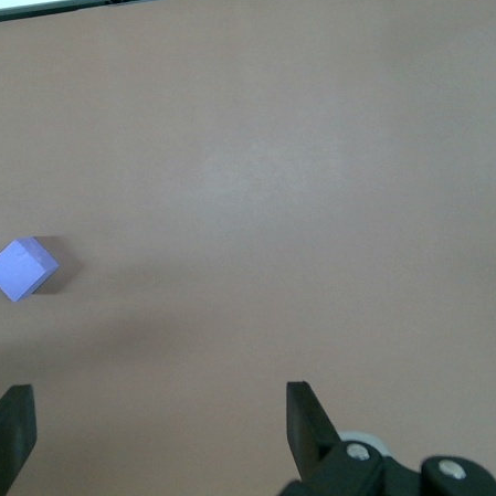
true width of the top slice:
top slice not visible
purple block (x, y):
21,267
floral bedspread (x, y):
no floral bedspread in view
